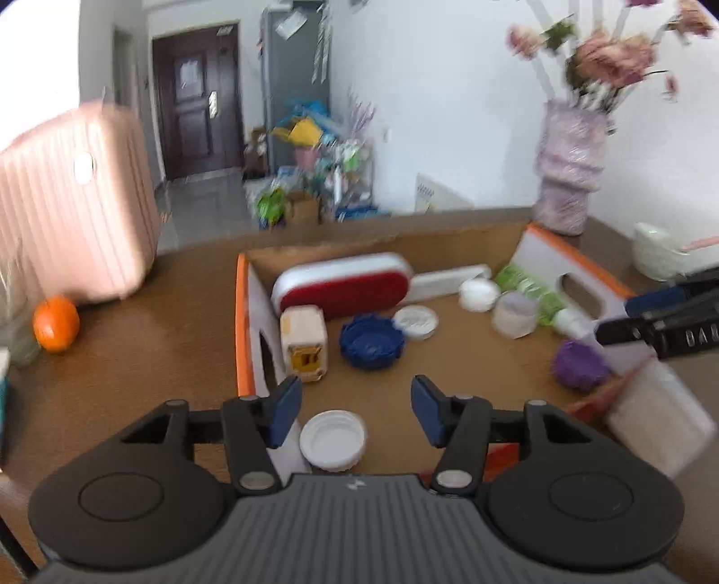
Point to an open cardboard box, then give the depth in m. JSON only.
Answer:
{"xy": [245, 324], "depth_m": 0.207}

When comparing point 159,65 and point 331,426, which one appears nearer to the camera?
point 331,426

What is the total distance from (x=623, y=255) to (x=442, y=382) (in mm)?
489

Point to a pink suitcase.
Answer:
(76, 202)

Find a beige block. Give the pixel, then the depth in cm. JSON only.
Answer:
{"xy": [304, 341], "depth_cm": 24.0}

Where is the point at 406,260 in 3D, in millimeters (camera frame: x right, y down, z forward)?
(49, -40, 332)

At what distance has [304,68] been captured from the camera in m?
2.281

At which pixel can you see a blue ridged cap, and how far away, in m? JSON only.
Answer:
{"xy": [371, 341], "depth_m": 0.266}

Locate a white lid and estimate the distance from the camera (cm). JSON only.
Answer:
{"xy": [332, 440], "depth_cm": 19.2}

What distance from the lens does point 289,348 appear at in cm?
23.8

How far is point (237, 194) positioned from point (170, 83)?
2.043 meters

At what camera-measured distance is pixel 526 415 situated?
0.085 meters

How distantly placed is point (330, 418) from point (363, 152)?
1.907 metres

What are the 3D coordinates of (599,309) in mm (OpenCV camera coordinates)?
(235, 8, 265)

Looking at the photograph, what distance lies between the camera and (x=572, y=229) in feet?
1.683

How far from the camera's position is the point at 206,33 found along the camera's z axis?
9.514 feet

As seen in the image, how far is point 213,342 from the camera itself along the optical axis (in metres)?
0.290

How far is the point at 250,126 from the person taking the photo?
3.824 metres

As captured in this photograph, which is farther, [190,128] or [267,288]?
[190,128]

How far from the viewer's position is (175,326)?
12.08 inches

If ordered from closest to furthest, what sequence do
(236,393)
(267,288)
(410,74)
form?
(236,393) < (267,288) < (410,74)

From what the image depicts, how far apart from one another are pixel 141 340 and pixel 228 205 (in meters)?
2.997
